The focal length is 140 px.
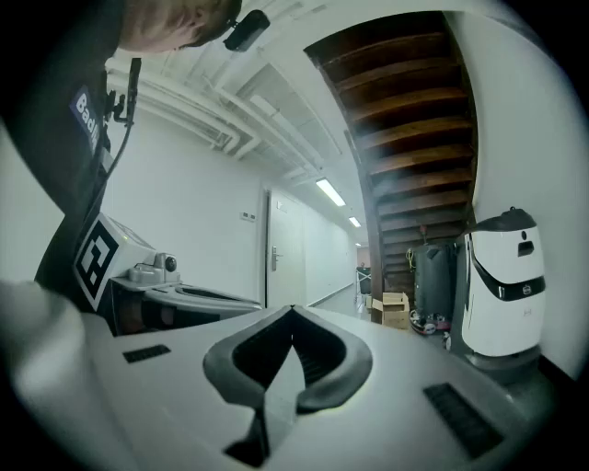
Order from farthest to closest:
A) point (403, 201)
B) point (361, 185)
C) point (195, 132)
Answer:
point (361, 185)
point (403, 201)
point (195, 132)

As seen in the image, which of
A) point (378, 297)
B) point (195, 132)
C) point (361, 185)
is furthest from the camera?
point (361, 185)

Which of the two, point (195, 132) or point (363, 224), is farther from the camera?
point (363, 224)

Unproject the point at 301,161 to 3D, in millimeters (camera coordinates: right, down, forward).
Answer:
(108, -1163, 2000)

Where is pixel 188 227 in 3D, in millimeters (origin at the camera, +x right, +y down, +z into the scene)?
(-1010, -83, 1136)

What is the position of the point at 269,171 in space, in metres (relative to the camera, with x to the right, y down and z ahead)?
(-0.405, -1.042, 2.096)

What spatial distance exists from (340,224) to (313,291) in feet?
8.326

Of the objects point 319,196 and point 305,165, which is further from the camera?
point 319,196

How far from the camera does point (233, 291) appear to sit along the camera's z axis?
1418 mm

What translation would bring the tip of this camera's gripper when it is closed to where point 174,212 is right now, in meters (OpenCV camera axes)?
(-1.097, -0.269, 0.932)

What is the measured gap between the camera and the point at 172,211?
3.366 feet

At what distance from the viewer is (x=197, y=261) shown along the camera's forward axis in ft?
3.836

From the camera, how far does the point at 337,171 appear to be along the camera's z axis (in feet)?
7.861

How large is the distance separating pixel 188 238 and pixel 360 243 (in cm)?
571.6

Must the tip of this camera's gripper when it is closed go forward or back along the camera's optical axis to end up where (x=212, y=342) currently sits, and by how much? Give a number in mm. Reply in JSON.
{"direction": "back", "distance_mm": 52}

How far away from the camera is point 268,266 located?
1.810m

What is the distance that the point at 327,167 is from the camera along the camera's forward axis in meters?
2.319

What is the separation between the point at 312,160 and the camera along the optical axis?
192.4 cm

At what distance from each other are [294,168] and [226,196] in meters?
1.197

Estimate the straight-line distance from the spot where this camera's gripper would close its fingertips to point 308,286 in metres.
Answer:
2.645

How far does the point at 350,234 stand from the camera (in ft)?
17.131

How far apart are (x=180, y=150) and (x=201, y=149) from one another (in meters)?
0.236

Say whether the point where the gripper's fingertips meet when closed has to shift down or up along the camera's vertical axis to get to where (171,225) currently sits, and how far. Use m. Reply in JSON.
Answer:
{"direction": "up", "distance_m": 0.148}

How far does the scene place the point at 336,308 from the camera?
2501mm

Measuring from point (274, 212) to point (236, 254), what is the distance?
0.843 meters

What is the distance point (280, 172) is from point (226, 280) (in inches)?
75.13
